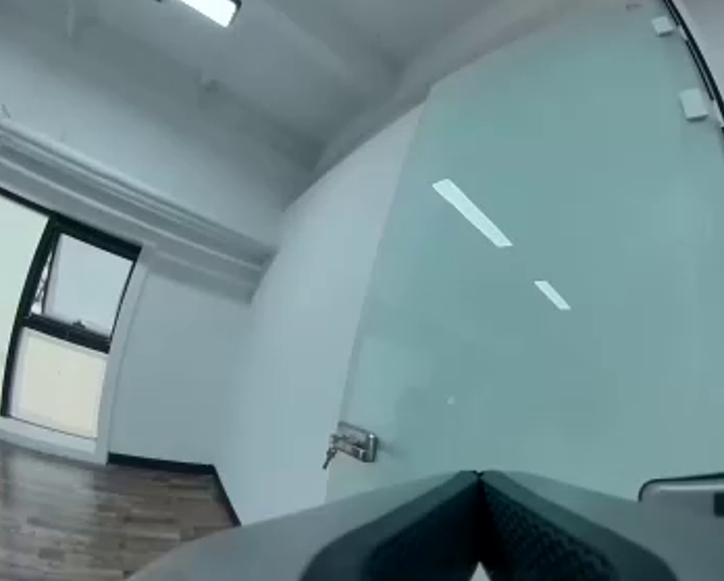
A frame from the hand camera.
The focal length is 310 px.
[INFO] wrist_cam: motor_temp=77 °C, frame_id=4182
Can you estimate how far the surface at <188, 161> is from the surface at <259, 69>? Roughly is fine. Roughly 1.0 m.
Give the 3D distance separating the door at <564, 315> and the surface at <452, 271>. Roughly is fine. Roughly 0.3 m.
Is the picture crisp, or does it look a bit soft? It looks a bit soft, with little fine detail.
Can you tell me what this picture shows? It shows a tilted view of a mostly empty room with white walls, a wood-look floor, a dark-framed window and a large greenish glass door, with dark gripper fingers at the bottom edge.
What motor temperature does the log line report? The log line reports a motor temperature of 77 °C.
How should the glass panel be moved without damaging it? Hold it by its metal handle and move it slowly, without knocking the glass.
